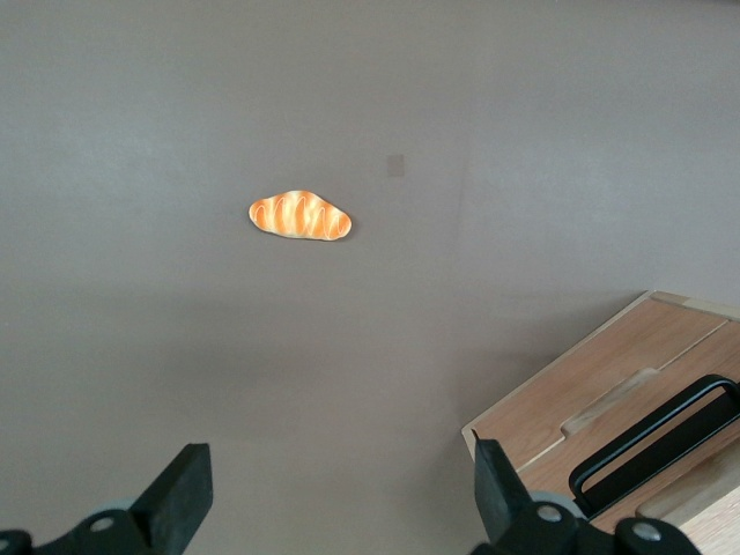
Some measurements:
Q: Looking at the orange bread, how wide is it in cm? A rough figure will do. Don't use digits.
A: Six centimetres
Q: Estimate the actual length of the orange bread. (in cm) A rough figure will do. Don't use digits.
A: Thirteen centimetres
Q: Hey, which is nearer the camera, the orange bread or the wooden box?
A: The wooden box
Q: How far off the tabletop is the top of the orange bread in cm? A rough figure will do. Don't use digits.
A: Two centimetres
